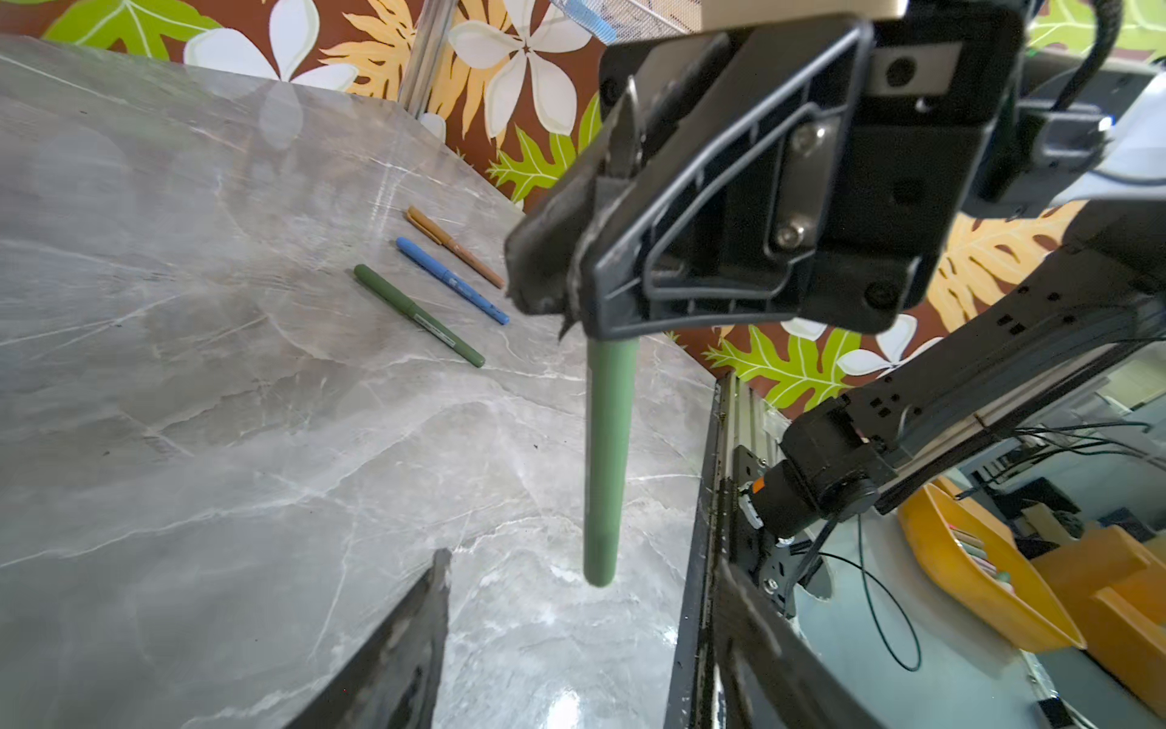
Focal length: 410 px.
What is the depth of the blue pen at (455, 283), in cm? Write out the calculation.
Actual size ~ 13.9 cm
Edges: (397, 240), (508, 322)
Size in the image = sqrt((508 - 397)**2 + (322 - 240)**2) = 138 px
Depth = focal length * actual size / size in the image = 410 * 13.9 / 138 = 41.3 cm
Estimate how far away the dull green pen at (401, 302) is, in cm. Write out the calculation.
Actual size ~ 13.8 cm
Edges: (354, 267), (483, 364)
Size in the image = sqrt((483 - 354)**2 + (364 - 267)**2) = 161 px
Depth = focal length * actual size / size in the image = 410 * 13.8 / 161 = 35.1 cm
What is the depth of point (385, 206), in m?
0.473
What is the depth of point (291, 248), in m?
0.348
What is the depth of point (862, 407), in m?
0.376
